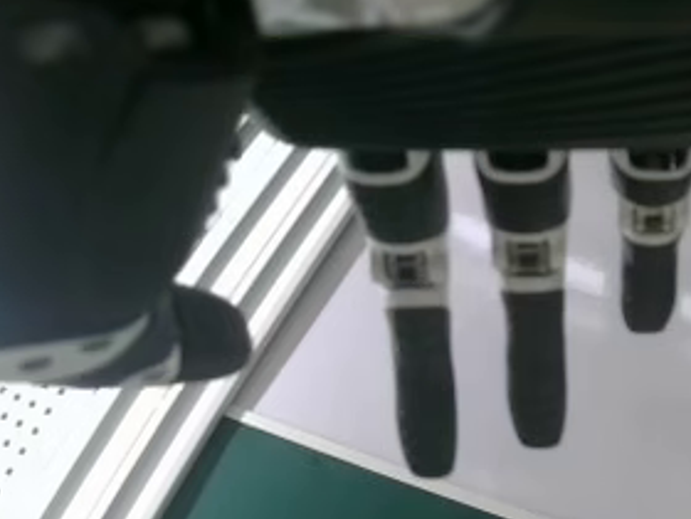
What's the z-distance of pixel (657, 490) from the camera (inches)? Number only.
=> 28.5
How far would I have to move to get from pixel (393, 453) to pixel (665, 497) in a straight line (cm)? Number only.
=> 24.3
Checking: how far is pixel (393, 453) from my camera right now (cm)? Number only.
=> 80.9
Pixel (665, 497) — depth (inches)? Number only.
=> 28.2
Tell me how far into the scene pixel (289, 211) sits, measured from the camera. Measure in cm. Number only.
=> 100.5
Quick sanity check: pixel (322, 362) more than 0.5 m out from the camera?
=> Yes.
